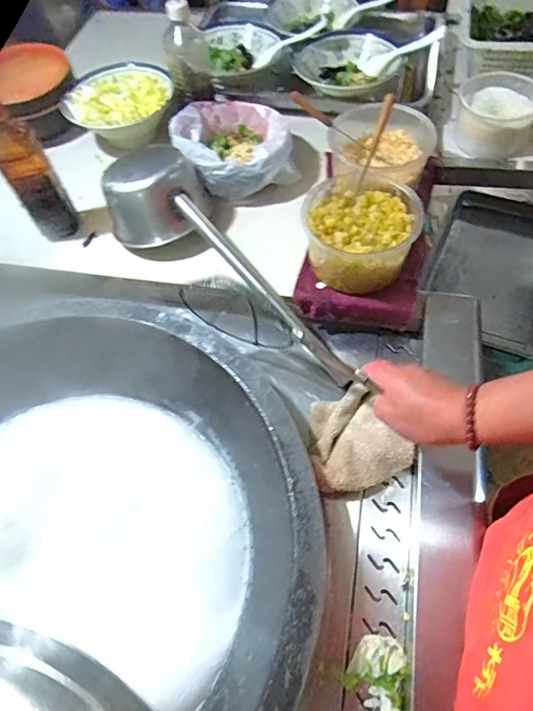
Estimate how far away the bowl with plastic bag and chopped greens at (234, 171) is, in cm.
74.8
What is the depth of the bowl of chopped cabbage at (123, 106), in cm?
82.3
